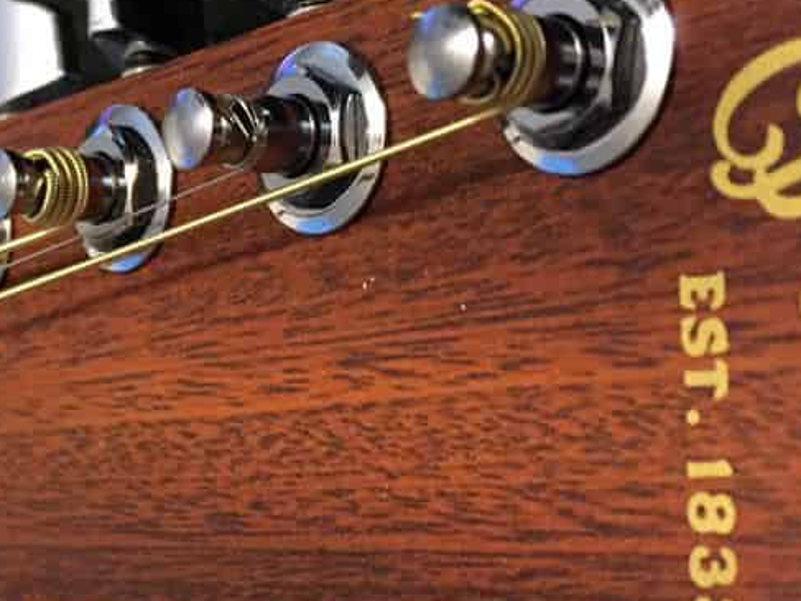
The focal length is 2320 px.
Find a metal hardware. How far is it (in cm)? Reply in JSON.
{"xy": [573, 51], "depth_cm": 18.7}
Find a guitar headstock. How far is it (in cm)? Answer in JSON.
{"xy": [505, 438], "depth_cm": 20.0}
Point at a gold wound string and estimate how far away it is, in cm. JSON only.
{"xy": [38, 284], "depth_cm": 25.6}
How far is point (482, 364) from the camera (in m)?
0.202
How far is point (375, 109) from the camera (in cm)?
21.2
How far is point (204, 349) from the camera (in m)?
0.234
